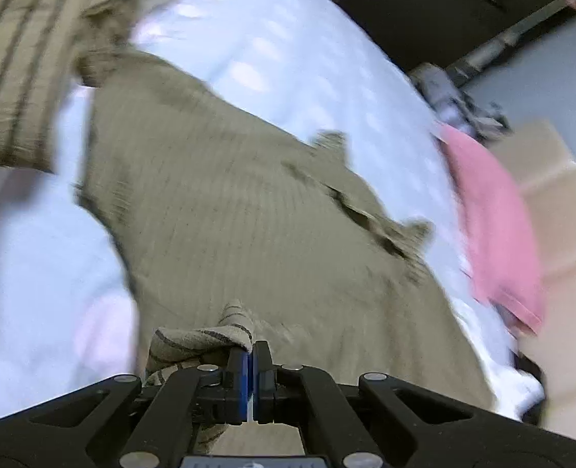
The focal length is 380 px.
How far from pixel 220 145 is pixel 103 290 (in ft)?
0.676

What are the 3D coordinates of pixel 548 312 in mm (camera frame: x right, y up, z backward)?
(903, -243, -1067)

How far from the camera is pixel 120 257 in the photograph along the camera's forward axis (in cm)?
27.2

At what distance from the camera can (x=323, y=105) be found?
2.293 feet

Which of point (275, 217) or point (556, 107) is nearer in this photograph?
point (275, 217)

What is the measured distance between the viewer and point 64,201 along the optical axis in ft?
0.839

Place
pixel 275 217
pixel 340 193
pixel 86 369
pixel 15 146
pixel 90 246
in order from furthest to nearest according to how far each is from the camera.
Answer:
pixel 340 193
pixel 275 217
pixel 90 246
pixel 86 369
pixel 15 146

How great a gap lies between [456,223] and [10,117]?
1132mm

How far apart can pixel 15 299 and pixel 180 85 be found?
27.0 cm

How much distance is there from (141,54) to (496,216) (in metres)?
1.068

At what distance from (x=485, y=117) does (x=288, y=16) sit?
1612 millimetres

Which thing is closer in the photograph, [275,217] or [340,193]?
[275,217]

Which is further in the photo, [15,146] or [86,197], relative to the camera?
[86,197]

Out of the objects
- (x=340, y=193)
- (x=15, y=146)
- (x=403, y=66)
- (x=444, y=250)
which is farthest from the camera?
(x=403, y=66)

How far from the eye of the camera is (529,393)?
89.2 centimetres

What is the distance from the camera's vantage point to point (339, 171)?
0.555 meters

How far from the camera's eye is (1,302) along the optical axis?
0.636 ft

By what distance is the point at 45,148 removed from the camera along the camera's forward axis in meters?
0.113

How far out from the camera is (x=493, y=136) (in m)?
1.758

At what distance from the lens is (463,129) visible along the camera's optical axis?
1771mm

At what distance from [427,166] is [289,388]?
3.568 feet

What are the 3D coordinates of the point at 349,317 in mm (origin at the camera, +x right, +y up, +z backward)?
(76, -100, -456)

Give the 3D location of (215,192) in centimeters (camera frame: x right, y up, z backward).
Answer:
(-7.0, 4.1, -36.5)
